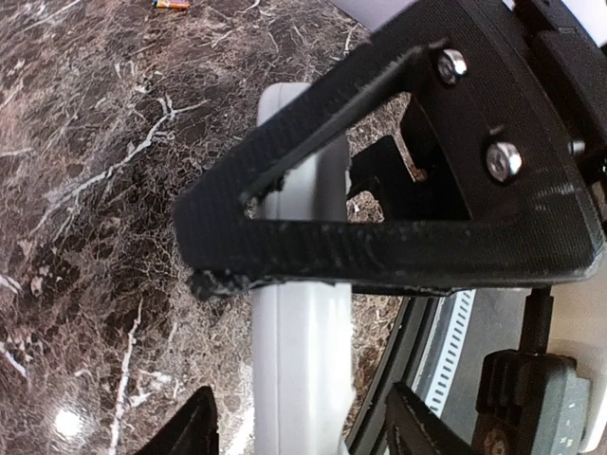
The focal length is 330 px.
Looking from the camera, how much further away is pixel <109, 103> than pixel <93, 376>?
a: 3.7cm
b: 12.7cm
c: 6.8cm
c
Check whether the distance from the camera to pixel <44, 68> exceeds 10cm.
a: No
b: Yes
b
Would you say pixel <112, 282> lies more than 12cm from where the camera is?
a: No
b: Yes
b
What distance separates pixel <26, 276> from the camera?
a: 44.2cm
b: 21.1cm
c: 92.7cm
b
What's the camera depth reading for pixel <174, 144>?
a: 18.6cm
b: 49.1cm
c: 30.2cm
c
How far into the scene is pixel <17, 277>, counting from the camera?
a: 41.7cm
b: 20.7cm
b
How far are pixel <44, 68> and pixel <109, 103> from each other?
a: 42.0cm
b: 26.5cm
c: 16.7cm
d: 10.5cm
d
